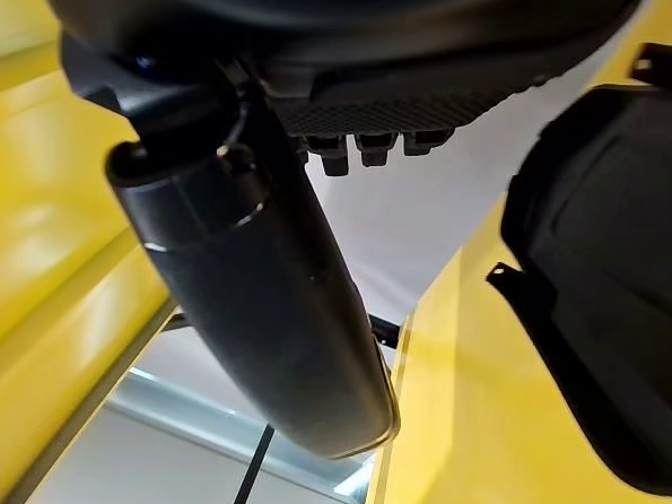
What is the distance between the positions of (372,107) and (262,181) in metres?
0.03

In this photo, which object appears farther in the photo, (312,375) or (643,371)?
(643,371)

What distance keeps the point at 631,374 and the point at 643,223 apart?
0.08 m

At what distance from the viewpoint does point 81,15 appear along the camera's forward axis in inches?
1.67

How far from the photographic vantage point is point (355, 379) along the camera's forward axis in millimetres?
75

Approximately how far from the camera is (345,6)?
0.04m

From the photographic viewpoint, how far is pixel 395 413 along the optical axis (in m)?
0.10

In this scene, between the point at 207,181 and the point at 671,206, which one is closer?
the point at 207,181

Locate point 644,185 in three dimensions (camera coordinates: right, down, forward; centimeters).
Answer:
(17.3, -3.7, 18.8)

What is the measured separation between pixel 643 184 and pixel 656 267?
0.172ft

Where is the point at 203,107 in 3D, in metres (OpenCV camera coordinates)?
(-0.019, -0.021, 0.051)

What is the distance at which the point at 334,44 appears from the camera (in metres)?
0.05

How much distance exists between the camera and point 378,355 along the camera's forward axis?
84mm

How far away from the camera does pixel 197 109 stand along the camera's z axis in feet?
0.17

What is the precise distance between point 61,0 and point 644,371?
0.23 m

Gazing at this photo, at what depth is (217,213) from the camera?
5.0 cm

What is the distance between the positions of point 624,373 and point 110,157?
0.22 meters

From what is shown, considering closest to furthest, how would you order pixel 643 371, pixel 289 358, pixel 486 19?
pixel 486 19 < pixel 289 358 < pixel 643 371

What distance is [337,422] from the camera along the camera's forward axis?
0.274 feet

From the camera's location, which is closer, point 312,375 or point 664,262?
point 312,375

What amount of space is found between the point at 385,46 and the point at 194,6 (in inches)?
0.99

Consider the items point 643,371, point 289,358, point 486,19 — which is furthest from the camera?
point 643,371

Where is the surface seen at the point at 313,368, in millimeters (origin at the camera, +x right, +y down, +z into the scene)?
(-5, 24, 69)
